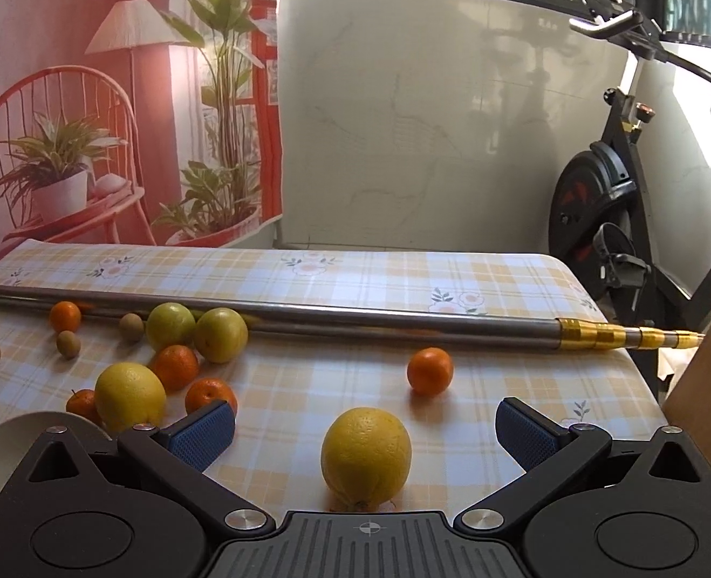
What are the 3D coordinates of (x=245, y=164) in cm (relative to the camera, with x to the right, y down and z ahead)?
(-32.6, -36.7, 112.2)

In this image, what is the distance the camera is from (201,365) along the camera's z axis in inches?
13.00

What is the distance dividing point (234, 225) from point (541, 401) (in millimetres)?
1048

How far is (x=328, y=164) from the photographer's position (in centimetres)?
137.1

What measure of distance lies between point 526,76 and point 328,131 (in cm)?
72.4

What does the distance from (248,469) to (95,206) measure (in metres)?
0.798

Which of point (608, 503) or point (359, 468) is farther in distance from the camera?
point (359, 468)

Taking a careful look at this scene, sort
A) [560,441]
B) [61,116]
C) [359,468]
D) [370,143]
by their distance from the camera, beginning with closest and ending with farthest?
[560,441] → [359,468] → [61,116] → [370,143]

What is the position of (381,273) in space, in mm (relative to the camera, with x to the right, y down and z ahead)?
(30, -18, 465)

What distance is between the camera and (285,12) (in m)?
1.094

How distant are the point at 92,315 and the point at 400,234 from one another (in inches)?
48.74

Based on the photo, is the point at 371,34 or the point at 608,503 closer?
the point at 608,503

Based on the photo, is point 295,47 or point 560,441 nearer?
point 560,441

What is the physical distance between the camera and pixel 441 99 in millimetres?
1240

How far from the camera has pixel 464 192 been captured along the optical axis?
4.614ft

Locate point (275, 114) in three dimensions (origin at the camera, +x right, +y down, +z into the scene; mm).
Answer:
(-248, -545, 1156)

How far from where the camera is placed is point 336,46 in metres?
1.158

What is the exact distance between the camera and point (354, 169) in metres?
1.378

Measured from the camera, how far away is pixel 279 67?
119.3cm

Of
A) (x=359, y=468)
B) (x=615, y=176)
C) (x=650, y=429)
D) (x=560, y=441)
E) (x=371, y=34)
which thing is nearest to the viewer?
(x=560, y=441)

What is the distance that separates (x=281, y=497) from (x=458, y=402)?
15.2 cm

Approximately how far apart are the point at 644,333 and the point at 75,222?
3.341 feet

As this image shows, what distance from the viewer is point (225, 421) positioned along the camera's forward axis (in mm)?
114
